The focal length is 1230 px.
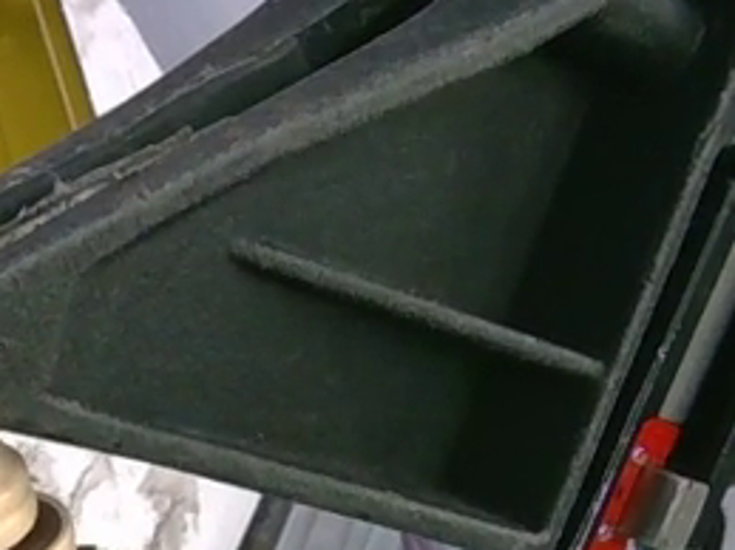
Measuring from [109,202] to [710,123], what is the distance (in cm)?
7.0

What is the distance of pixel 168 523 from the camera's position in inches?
22.17

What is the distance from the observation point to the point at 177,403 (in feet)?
0.423

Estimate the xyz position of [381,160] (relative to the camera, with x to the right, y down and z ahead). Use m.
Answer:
(0.001, -0.012, 0.139)

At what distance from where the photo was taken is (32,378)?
4.57 inches

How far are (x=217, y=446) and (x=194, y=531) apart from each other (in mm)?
465

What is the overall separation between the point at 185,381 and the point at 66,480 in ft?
1.314

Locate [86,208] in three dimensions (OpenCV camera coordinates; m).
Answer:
(-0.027, -0.007, 0.119)

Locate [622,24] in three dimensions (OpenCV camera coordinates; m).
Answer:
(0.026, -0.027, 0.147)

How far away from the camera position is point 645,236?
15.2 centimetres

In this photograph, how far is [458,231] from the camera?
149mm

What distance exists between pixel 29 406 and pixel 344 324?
4.0 cm

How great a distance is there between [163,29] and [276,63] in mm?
598

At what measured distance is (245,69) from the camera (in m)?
0.148

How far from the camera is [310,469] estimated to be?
138 mm

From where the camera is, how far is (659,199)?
0.152 meters

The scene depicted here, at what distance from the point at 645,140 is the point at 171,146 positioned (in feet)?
0.185

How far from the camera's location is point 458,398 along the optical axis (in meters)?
0.155
